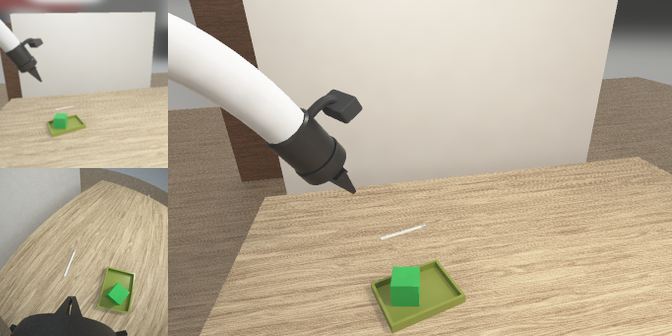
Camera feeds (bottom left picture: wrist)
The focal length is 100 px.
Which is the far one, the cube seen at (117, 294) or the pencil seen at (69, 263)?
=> pencil
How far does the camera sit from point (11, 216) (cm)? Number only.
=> 48.9
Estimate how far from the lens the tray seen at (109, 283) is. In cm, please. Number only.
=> 31.0
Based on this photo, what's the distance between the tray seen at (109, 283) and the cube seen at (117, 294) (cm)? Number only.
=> 6.5
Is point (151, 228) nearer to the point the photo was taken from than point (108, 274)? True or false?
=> false
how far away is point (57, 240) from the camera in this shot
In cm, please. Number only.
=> 40.3
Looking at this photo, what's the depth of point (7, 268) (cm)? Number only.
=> 33.9
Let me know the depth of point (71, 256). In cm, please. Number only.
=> 35.7
